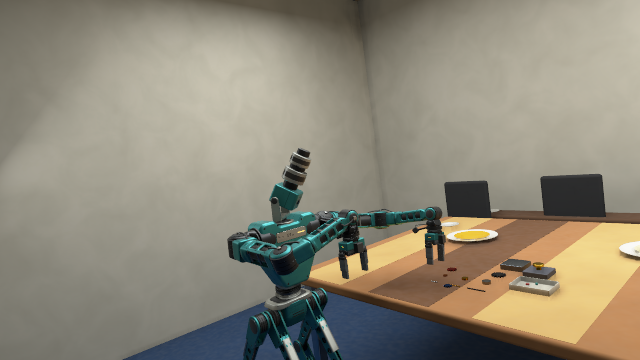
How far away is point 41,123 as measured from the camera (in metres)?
2.79

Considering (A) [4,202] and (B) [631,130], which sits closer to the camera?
(A) [4,202]

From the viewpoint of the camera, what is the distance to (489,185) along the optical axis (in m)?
3.96

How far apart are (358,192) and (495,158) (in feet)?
5.37

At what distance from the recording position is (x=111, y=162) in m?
3.07

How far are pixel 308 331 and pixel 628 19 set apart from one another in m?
3.28

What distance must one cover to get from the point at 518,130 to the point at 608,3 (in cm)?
117.8

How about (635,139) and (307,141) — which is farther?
(307,141)

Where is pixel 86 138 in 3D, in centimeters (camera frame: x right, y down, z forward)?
(-179.8, -32.0, 296.6)

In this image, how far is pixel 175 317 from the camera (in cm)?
334.0

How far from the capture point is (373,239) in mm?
4962

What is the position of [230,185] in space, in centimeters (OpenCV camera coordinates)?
(-86.4, 5.3, 371.7)

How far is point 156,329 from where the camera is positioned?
3.24 m

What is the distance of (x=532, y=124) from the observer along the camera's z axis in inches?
140.33

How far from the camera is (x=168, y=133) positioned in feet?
11.03

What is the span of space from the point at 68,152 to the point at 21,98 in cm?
46.3

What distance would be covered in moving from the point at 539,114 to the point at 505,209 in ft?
3.19

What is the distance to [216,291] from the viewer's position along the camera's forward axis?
141.17 inches

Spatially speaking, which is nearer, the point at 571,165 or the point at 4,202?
the point at 4,202

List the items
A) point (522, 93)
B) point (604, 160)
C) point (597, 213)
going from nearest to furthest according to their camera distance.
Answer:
point (597, 213) < point (604, 160) < point (522, 93)

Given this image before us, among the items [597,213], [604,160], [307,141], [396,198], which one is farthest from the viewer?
[396,198]

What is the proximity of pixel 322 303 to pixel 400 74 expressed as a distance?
345.7 cm

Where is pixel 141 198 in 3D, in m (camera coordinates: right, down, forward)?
(-1.483, 0.154, 3.202)
